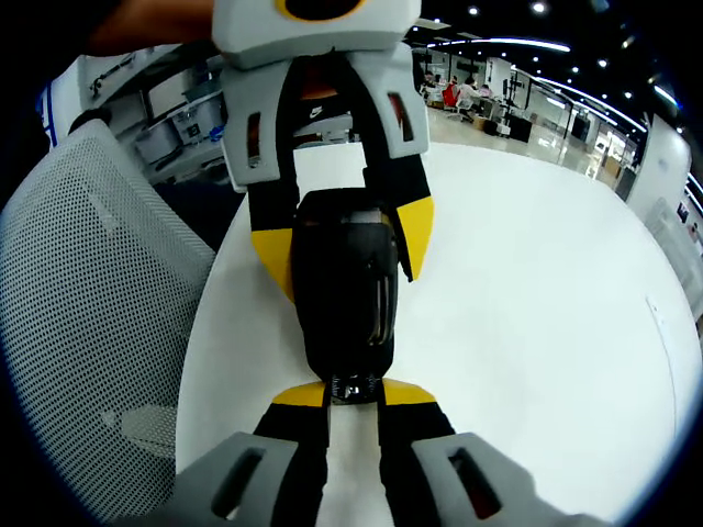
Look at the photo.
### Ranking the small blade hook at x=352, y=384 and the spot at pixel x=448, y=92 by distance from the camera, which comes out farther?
I'd go with the spot at pixel x=448, y=92.

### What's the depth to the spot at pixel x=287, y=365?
The camera is 0.134 metres from the spot at pixel x=287, y=365.

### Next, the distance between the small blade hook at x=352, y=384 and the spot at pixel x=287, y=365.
I'd say 0.048 metres.

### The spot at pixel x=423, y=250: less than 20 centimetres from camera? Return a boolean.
true

